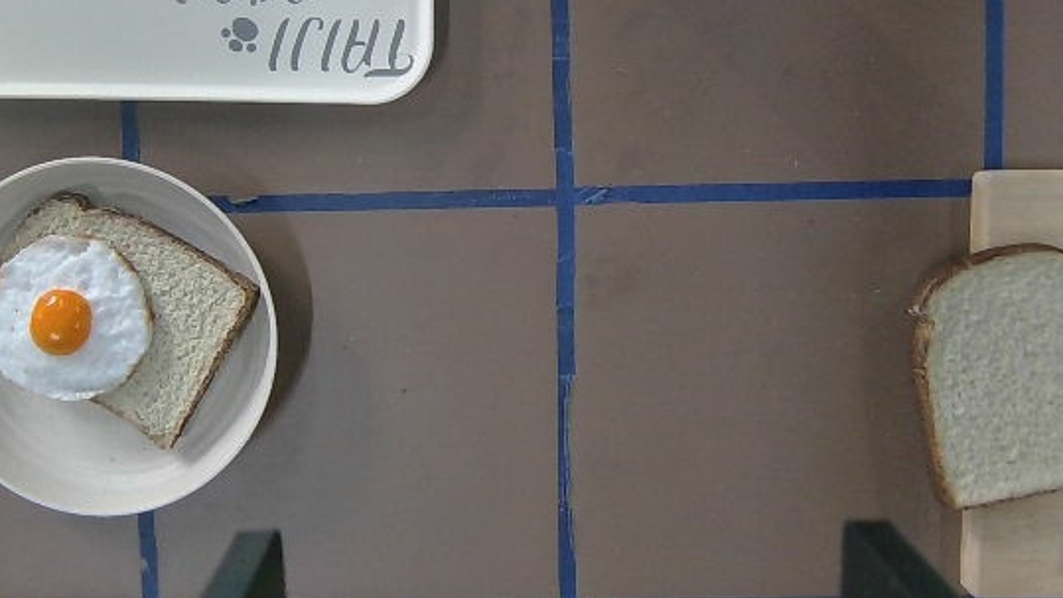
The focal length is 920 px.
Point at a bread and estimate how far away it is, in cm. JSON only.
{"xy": [1012, 332], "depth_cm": 48.8}
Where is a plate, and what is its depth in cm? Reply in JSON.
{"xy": [66, 456], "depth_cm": 52.6}
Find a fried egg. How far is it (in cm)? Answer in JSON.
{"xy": [66, 318], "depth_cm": 49.3}
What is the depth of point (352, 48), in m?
0.510
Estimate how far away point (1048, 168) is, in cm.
50.6
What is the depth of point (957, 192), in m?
0.509
